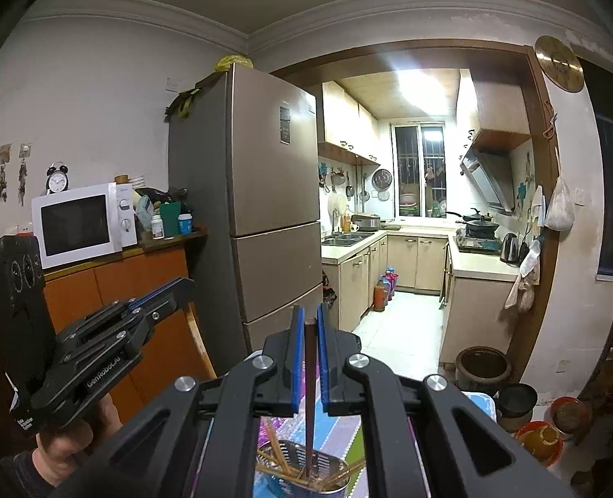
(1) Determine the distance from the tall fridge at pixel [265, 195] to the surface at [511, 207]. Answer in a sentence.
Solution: I get 187.4 centimeters.
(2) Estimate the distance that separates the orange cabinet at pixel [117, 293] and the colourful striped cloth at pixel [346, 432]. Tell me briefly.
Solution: approx 85.4 centimeters
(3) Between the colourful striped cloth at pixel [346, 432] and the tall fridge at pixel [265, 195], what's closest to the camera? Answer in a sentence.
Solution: The colourful striped cloth is closer.
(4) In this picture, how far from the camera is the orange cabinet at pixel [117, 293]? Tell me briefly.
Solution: About 70.6 centimeters from the camera.
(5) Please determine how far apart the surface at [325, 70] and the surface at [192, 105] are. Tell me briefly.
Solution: approx 88.1 centimeters
